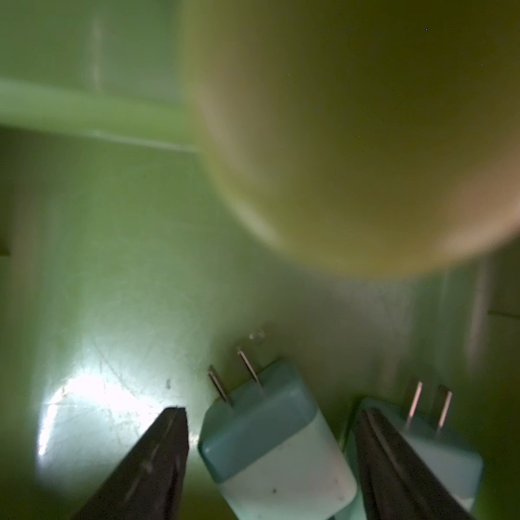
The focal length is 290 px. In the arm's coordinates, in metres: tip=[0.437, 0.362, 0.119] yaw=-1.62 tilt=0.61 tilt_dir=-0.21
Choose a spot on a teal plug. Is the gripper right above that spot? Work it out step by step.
Teal plug: at (271, 445)
Spot straight below the gripper: (281, 423)
Gap right in the picture ≈ -0.004 m
Gap up in the picture ≈ -0.006 m
Picture right, in the arm's axes = (cos(yaw), sin(yaw)) = (cos(-1.62), sin(-1.62)) = (-0.049, -0.999)
Picture up, in the arm's axes = (-sin(yaw), cos(yaw)) = (0.999, -0.049)
Move = gap right × picture right + gap up × picture up = -0.004 × (-0.049, -0.999) + (-0.006) × (0.999, -0.049) = (-0.006, 0.004) m
Goal = tip + move = (0.437, 0.362) + (-0.006, 0.004) = (0.431, 0.366) m
Length of the move = √((-0.006)² + 0.004²) = 0.007 m
Lined up (within 0.02 m)? 0.007 < 0.02, so yes
